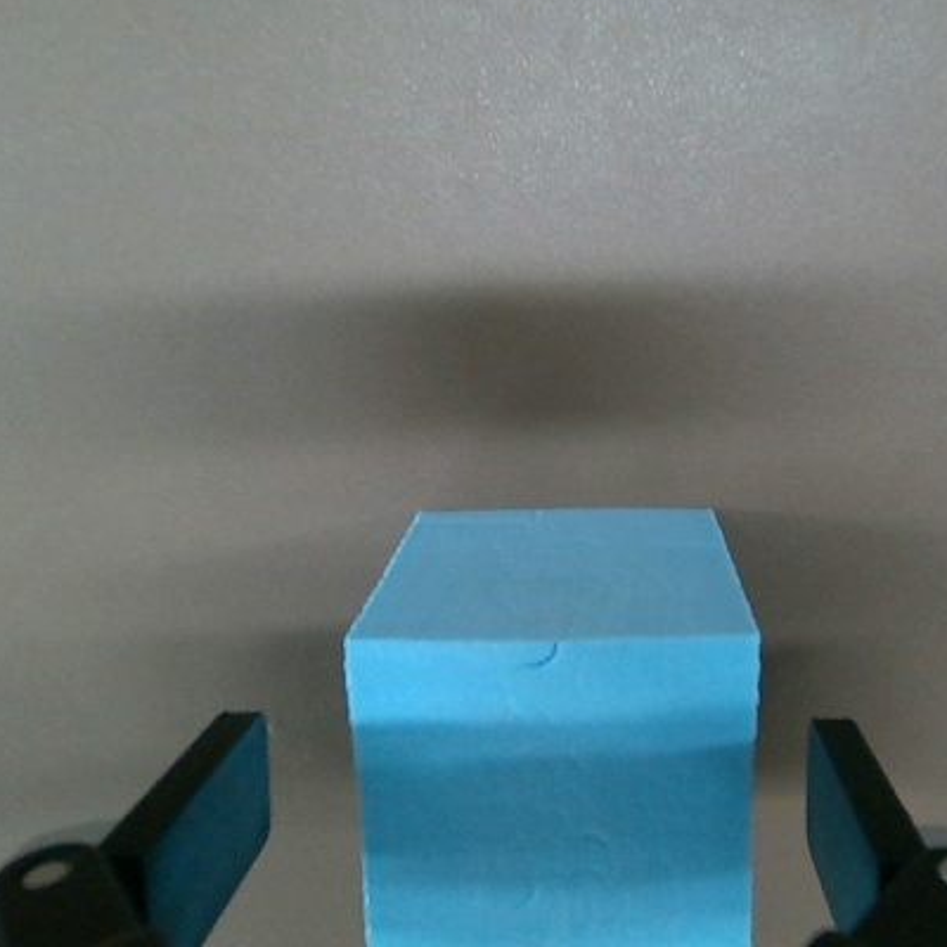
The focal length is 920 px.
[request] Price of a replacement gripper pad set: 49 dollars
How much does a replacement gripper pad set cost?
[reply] A replacement gripper pad set costs 49 dollars.
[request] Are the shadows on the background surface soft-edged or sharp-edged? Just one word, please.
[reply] Soft
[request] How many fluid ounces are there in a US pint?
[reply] There are 16 US fluid ounces in a US pint.
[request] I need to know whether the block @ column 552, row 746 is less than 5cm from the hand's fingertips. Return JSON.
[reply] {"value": true}
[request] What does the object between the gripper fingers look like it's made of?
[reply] It looks like foam or a similar soft, matte material, though that's hard to confirm from the photo.
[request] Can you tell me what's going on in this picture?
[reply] A blue block sits on a plain grey surface between the two dark fingers of an open gripper.
